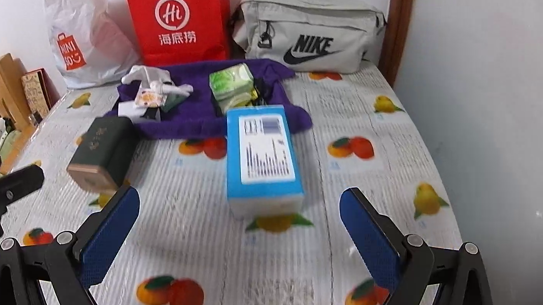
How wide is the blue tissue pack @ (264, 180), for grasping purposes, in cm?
8.6 centimetres
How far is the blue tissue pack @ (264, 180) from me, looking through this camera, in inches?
10.6 inches
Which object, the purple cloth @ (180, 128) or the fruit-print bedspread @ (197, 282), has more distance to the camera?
The purple cloth
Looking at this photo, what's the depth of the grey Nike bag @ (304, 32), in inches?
19.4 inches
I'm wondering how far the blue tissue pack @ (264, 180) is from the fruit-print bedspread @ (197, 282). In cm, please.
14.9 centimetres
